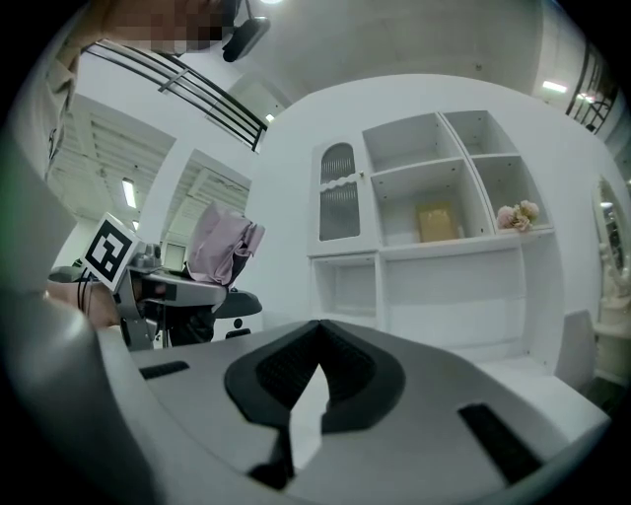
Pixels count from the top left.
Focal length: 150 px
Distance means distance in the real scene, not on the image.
The distance separating the point at (432, 332) and the point at (247, 140) is roughly 111.8in.
Seen from the camera, the point at (344, 151) lies further off than the point at (452, 309) by about 6.2in.
Checking the point at (209, 211) against the point at (443, 152), the one with less depth is the point at (209, 211).
From where the picture was taken, the point at (432, 332) is about 19.8in away.
Comparing how far the point at (247, 140) and the point at (303, 233) are from the camera, the farther is the point at (247, 140).
